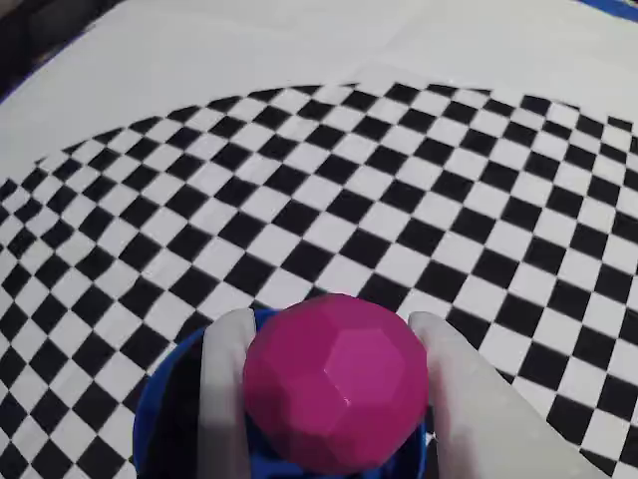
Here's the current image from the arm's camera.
Q1. How far does the camera sit from the point at [496, 248]?
A1. 26.8 cm.

Q2. Which lies at the greater depth: the point at [99, 436] or the point at [104, 182]?
A2. The point at [104, 182].

Q3. What depth would a depth sensor at the camera report for the point at [289, 213]?
A3. 28.8 cm.

Q4. The point at [568, 342] — depth?
A4. 23.1 cm.

